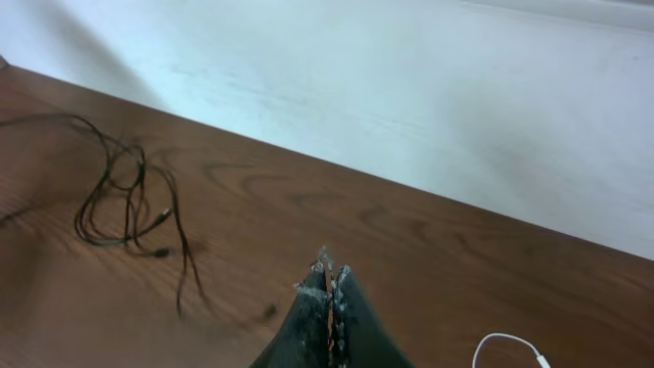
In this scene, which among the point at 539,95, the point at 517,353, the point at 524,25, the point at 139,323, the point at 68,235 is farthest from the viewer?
the point at 68,235

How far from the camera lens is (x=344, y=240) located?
0.583 meters

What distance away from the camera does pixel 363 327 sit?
6.4cm

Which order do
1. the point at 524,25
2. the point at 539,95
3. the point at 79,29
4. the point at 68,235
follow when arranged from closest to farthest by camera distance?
the point at 524,25 → the point at 539,95 → the point at 68,235 → the point at 79,29

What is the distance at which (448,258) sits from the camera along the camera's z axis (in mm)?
559

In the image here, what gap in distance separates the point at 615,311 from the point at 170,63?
86.4 centimetres

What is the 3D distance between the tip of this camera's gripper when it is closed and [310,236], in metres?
0.499

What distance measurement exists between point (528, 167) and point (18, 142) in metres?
1.020

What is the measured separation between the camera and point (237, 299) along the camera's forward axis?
0.530 m

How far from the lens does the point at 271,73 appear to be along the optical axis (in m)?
0.549

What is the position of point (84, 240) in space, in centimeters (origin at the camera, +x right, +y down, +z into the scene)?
(-43.2, 10.6, 59.2)

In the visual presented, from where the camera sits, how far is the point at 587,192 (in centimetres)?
49.1

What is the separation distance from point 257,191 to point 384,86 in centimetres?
31.4

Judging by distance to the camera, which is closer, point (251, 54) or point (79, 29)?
point (251, 54)

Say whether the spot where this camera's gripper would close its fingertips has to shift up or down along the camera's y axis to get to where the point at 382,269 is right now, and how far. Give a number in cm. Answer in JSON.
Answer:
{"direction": "down", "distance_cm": 11.1}

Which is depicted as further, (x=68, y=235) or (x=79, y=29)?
(x=79, y=29)

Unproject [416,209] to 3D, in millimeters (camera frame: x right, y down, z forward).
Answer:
(172, 50, 615)

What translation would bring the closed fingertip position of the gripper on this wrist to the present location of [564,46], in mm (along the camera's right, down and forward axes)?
(259, -180, 258)

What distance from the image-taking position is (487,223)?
594mm

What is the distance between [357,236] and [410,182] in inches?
5.91

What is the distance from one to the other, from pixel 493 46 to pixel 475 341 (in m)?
0.407

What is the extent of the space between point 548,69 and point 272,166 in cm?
48.3

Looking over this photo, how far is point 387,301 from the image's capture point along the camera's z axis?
522mm

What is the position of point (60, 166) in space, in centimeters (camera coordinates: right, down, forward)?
(-55.5, -3.3, 69.3)

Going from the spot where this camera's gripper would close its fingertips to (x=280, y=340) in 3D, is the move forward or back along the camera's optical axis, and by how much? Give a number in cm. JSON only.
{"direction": "back", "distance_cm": 3.5}

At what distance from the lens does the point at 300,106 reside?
23.02 inches
